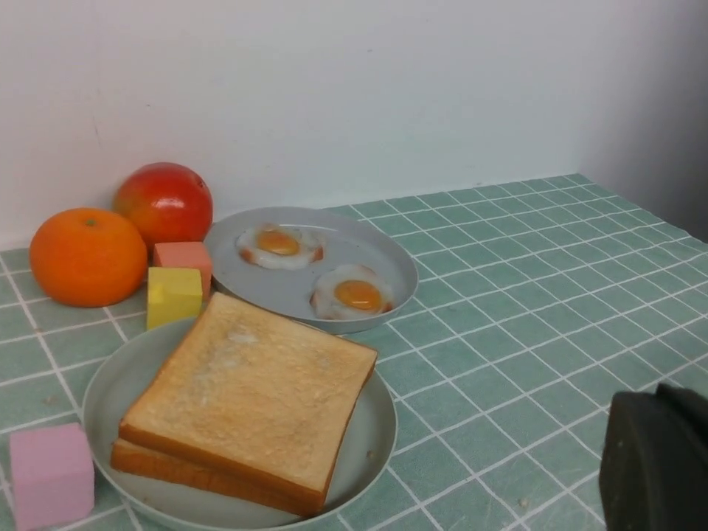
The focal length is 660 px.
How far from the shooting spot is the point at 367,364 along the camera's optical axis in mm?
424

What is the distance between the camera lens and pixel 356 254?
0.638 metres

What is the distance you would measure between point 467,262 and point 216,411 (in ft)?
1.208

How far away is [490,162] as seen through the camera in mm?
853

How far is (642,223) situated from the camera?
0.868m

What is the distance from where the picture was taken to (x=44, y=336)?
0.464m

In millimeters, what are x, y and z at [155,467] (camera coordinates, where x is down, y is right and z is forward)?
(110, -108, 370)

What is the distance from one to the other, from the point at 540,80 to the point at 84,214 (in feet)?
1.891

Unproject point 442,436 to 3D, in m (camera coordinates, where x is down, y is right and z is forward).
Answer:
(0.116, 0.060, 0.447)

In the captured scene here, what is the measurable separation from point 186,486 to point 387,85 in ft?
1.499

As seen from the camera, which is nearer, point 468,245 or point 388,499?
point 388,499

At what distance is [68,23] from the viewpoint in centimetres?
49.1

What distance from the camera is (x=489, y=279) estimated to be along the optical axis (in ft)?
2.140

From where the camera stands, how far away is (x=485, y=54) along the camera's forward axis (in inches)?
29.49

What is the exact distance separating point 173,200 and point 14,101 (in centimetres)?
12.7

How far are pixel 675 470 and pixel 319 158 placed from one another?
2.021ft

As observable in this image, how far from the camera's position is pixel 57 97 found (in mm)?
512

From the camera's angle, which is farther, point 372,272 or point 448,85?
point 448,85

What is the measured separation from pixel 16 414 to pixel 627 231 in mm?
708

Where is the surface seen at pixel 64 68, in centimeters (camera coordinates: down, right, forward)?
(-14.3, -21.0, 50.4)

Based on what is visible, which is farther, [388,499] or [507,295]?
[507,295]

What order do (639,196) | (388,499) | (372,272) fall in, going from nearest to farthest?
(388,499), (372,272), (639,196)

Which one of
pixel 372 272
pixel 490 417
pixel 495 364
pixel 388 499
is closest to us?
pixel 388 499
